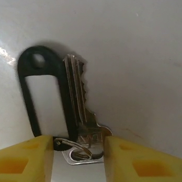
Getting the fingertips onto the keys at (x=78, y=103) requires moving 0.0 centimetres left, 2.1 centimetres up and 0.3 centimetres forward.
